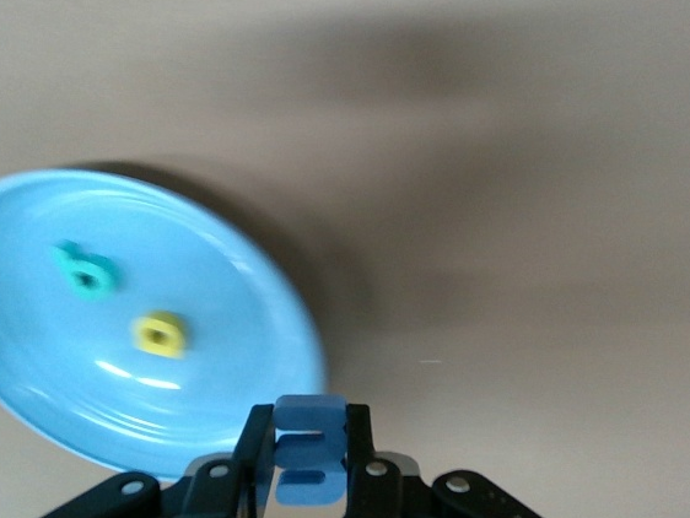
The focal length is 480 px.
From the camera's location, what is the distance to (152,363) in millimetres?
264

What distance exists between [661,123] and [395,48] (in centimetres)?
10.5

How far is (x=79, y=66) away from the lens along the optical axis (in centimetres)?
19.3

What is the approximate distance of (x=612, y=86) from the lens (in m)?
0.17

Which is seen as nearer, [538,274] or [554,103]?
[554,103]

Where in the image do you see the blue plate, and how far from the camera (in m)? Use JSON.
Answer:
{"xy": [16, 359], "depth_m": 0.264}

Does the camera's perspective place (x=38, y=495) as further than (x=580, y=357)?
Yes

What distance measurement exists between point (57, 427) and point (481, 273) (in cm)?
26.0

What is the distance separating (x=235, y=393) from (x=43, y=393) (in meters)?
0.12

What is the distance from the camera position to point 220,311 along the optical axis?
0.784 ft

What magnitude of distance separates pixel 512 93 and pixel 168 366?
0.22 m

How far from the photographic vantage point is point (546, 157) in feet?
0.63

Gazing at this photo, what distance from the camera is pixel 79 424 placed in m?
0.28

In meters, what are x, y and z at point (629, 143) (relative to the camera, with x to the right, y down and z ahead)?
(0.111, -0.045, 0.185)

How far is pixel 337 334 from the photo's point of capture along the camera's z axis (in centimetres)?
24.8

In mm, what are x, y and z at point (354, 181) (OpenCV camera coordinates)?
(4, -34, 205)

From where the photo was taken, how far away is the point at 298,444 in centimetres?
14.8

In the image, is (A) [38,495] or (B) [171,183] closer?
(B) [171,183]
